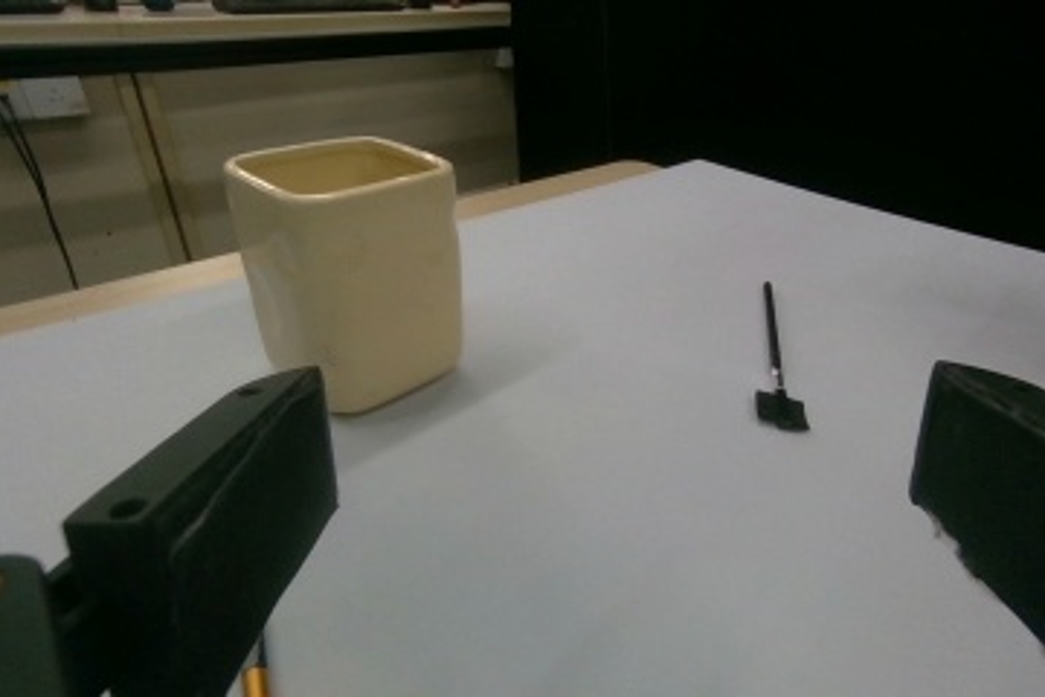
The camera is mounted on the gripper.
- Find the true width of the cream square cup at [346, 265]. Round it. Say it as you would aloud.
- Ten centimetres.
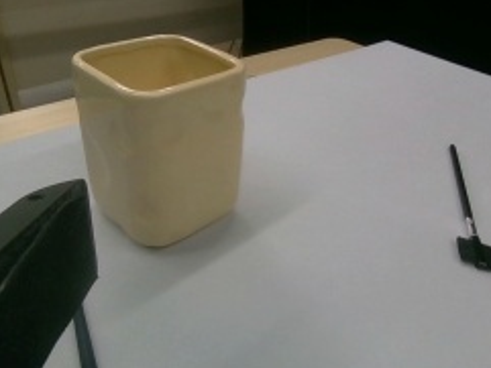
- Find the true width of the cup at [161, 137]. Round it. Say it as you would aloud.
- Ten centimetres.
